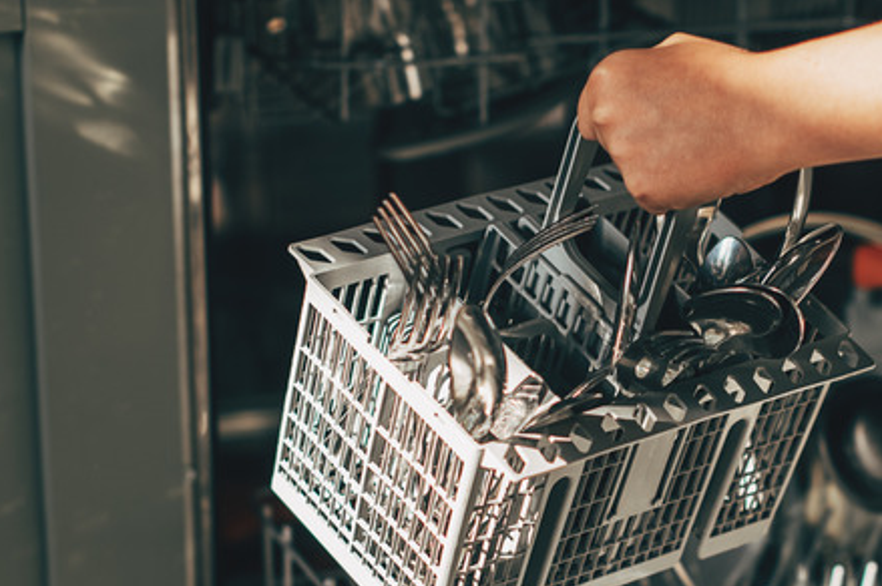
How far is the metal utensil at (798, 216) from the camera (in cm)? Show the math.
Opposite edges: (806, 168), (786, 253)
Physical size across the line of sight ≈ 4.5 cm
Size in pixels = √((806 − 786)² + (253 − 168)²) = 87 px
Focal length ≈ 1640 px
Distance from the camera = focal length × physical size / size in pixels = 1640 × 4.5 / 87 = 84.8 cm
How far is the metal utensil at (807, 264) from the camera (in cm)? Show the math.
Opposite edges: (834, 223), (781, 292)
Physical size across the line of sight ≈ 4.4 cm
Size in pixels = √((834 − 781)² + (292 − 223)²) = 87 px
Distance from the camera = focal length × physical size / size in pixels = 1640 × 4.4 / 87 = 82.9 cm
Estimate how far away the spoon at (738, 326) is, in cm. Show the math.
Opposite edges: (686, 322), (804, 318)
Physical size across the line of sight ≈ 5.8 cm
Size in pixels = √((804 − 686)² + (322 − 318)²) = 118 px
Distance from the camera = focal length × physical size / size in pixels = 1640 × 5.8 / 118 = 80.6 cm
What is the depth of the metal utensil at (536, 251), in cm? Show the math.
Opposite edges: (477, 303), (594, 210)
Physical size across the line of sight ≈ 7.2 cm
Size in pixels = √((594 − 477)² + (303 − 210)²) = 149 px
Distance from the camera = focal length × physical size / size in pixels = 1640 × 7.2 / 149 = 79.2 cm
